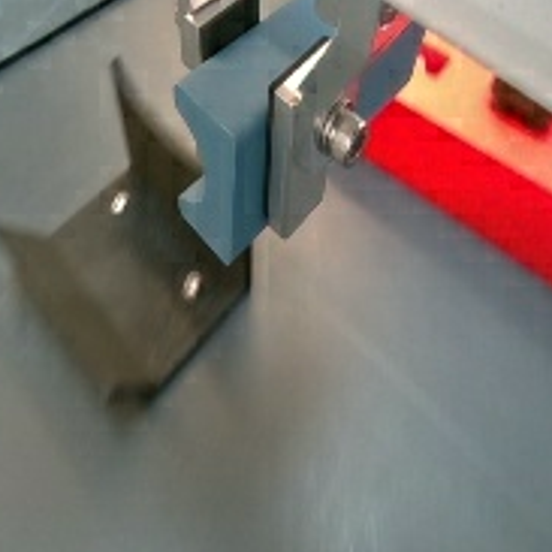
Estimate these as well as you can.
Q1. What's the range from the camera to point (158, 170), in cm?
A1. 30.6 cm

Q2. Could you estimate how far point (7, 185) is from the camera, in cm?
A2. 33.6 cm

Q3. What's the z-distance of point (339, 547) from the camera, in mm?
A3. 237 mm

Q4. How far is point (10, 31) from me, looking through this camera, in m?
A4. 0.397 m

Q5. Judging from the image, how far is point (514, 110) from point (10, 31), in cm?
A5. 40.8 cm

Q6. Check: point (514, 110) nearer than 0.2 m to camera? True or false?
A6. False

